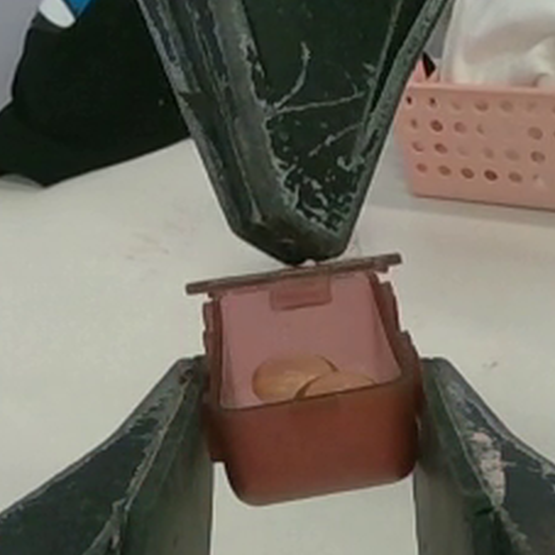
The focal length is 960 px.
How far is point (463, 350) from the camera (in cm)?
47.2
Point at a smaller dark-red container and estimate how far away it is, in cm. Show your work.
Location: (292, 451)
Opposite edges: (206, 397), (417, 365)
Apparent span = sqrt((417 - 206)^2 + (397 - 365)^2) = 213 px
Real span: about 2.7 cm
Depth = focal length * real span / apparent span = 960 * 2.7 / 213 = 12.2 cm
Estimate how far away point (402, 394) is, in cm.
12.2
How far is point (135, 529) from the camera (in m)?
0.084
